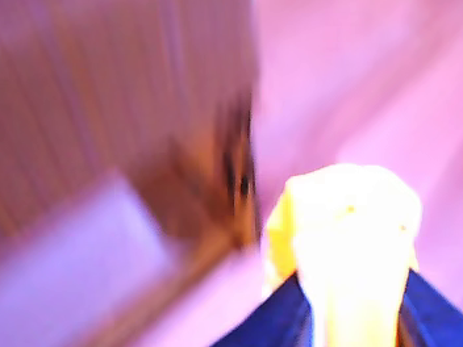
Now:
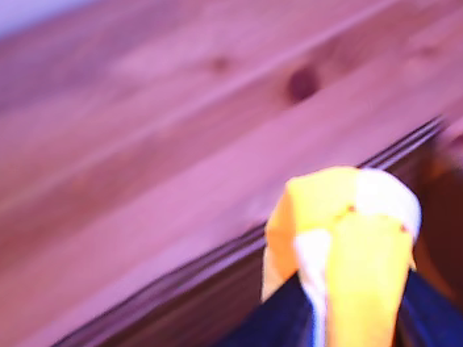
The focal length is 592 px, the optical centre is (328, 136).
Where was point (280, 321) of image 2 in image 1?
on the gripper
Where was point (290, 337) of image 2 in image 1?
on the gripper
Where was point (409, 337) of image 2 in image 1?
on the gripper
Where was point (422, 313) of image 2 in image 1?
on the gripper
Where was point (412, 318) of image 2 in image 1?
on the gripper
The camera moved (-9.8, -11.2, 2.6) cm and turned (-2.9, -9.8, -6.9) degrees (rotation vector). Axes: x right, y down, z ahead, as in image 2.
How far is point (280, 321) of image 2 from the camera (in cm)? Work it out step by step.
Match in image 1: it moves with the camera, so can't triangulate
Estimated depth ≈ 9.9 cm
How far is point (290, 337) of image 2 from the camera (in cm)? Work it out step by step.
Match in image 1: it moves with the camera, so can't triangulate
Estimated depth ≈ 9.5 cm
